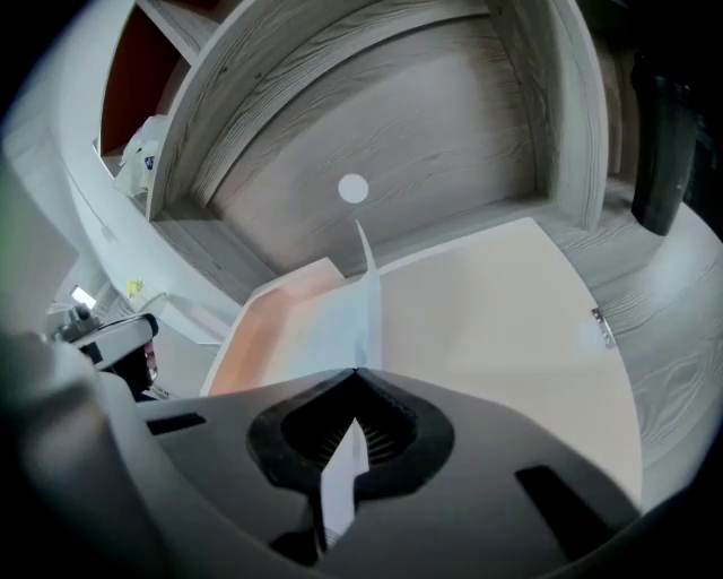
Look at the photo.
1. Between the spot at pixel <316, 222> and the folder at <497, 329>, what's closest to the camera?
the folder at <497, 329>
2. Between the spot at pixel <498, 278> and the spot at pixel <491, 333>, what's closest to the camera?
the spot at pixel <491, 333>
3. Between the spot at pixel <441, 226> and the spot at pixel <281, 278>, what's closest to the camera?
the spot at pixel <441, 226>
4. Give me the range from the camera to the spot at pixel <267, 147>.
about 8.2 inches
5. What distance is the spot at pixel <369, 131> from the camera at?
about 7.4 inches
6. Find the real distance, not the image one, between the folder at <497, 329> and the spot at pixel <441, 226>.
about 7.6 inches
